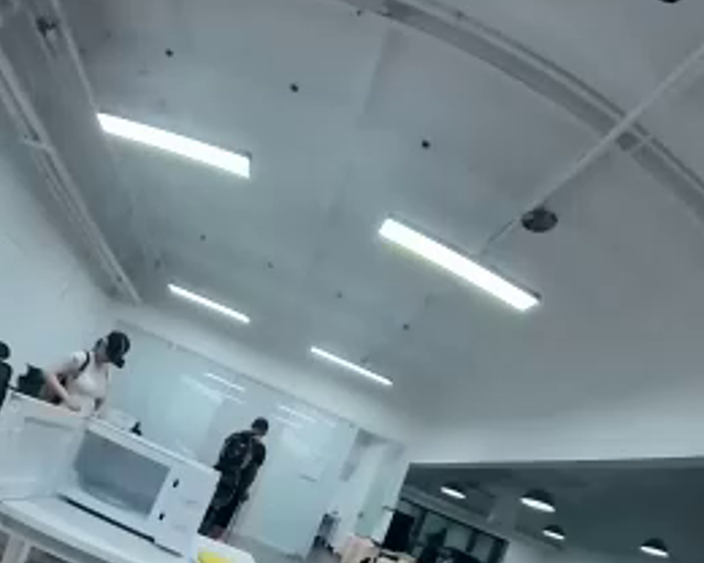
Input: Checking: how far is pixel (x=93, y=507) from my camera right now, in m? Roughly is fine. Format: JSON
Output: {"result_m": 0.9}
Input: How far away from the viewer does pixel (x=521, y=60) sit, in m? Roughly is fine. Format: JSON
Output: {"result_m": 2.2}
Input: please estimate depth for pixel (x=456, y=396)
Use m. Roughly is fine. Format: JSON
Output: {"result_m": 5.8}
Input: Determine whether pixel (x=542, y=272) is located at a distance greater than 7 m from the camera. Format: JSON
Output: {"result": false}
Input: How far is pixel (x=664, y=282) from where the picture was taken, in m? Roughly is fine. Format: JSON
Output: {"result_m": 3.2}
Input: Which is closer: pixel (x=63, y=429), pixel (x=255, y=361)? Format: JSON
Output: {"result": "pixel (x=63, y=429)"}
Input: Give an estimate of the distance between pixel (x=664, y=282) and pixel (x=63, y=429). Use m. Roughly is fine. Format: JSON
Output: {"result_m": 4.1}
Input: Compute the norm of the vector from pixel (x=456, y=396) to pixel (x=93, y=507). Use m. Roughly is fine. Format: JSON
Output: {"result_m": 5.5}
